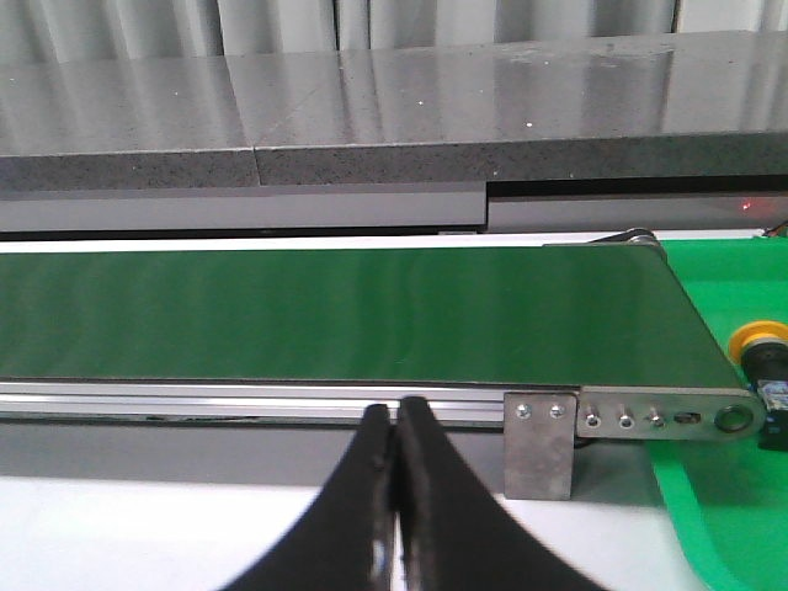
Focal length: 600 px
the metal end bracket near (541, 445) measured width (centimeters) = 3.3
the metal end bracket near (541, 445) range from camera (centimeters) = 29.5
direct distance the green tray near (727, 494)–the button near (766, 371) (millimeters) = 79
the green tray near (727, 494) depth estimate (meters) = 0.304
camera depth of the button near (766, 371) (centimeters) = 34.0
